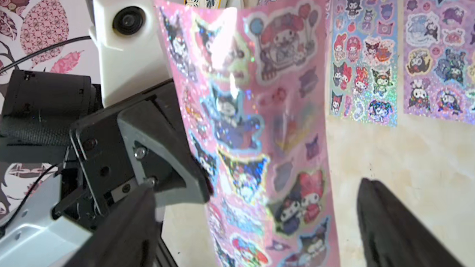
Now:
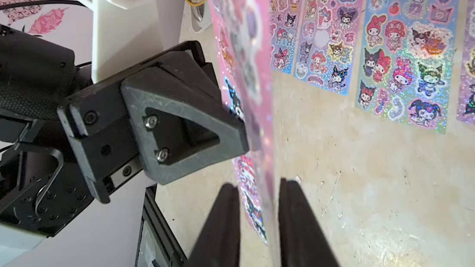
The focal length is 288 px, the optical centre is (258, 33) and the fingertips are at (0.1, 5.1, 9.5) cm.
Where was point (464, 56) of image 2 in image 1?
[404, 60]
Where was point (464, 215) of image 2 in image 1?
[416, 194]
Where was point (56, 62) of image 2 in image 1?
[75, 90]
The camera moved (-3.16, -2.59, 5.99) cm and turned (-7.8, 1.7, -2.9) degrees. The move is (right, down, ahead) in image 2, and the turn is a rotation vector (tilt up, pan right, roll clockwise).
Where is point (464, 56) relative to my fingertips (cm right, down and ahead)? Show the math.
In image 1: (404, 60)
Lens distortion: small
With the camera's turn undone = (404, 60) rotated by (7.8, -1.7, 2.9) degrees = (392, 28)
Shift in x = 392 - 464 = -72 px
Pixels from centre = 392 - 258 = 134 px
Depth = (focal length · move right - pixels from centre · move ahead) / shift = (288 · (-3.16) - 134 · 5.99) / (-72) = (-910.08 - 802.66) / (-72) = -1712.74 / (-72) = 23.8 cm
Right of the camera = (x - centre x) · depth / focal length = (464 - 258) · 23.8 / 288 = 17.0 cm
Down from the camera = (y - centre y) · depth / focal length = (56 - 33) · 23.8 / 288 = 1.9 cm
Offset = (right, down, depth) - fingertips = (17.0, 1.9, 23.8) - (0.1, 5.1, 9.5) = (16.9, -3.2, 14.3) cm
Between the fingers? no
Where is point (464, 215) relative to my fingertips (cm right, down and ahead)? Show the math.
In image 1: (416, 194)
Lens distortion: small
With the camera's turn undone = (416, 194) rotated by (7.8, -1.7, 2.9) degrees = (389, 151)
Shift in x = 389 - 464 = -75 px
Pixels from centre = 389 - 258 = 131 px
Depth = (focal length · move right - pixels from centre · move ahead) / shift = (288 · (-3.16) - 131 · 5.99) / (-75) = (-910.08 - 784.69) / (-75) = -1694.77 / (-75) = 22.6 cm
Right of the camera ≈ 16.2 cm
Down from the camera ≈ 13.3 cm
Offset = (right, down, depth) - fingertips = (16.2, 13.3, 22.6) - (0.1, 5.1, 9.5) = (16.1, 8.2, 13.1) cm
Between the fingers? no
